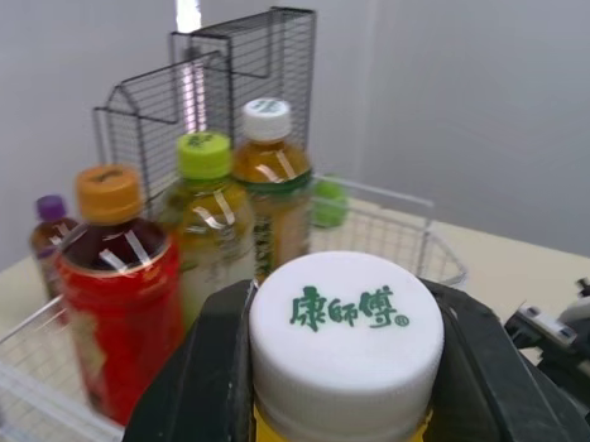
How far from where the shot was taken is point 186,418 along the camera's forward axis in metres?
0.060

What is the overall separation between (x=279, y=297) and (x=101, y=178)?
18.8 centimetres

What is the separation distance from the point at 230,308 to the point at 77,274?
0.181 m

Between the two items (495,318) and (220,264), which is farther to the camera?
(220,264)

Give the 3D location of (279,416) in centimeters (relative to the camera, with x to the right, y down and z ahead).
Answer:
(-0.2, 3.1, 7.7)

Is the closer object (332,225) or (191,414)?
(191,414)

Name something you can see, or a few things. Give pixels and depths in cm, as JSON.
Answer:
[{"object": "white cap", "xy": [345, 330], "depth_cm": 7.6}]

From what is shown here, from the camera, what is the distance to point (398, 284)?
8.4cm

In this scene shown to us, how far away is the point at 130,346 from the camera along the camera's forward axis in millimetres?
257

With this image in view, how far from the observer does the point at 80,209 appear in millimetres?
244

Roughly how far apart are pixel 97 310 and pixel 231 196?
10.0 centimetres

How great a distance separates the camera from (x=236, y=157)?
341 mm

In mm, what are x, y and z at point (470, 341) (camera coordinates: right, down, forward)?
(25, 17, 72)

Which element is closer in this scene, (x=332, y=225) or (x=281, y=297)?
(x=281, y=297)

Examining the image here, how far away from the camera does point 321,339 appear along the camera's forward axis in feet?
0.245

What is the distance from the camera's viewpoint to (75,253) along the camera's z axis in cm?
24.1

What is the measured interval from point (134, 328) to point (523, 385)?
0.728ft

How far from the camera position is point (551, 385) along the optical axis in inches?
2.50
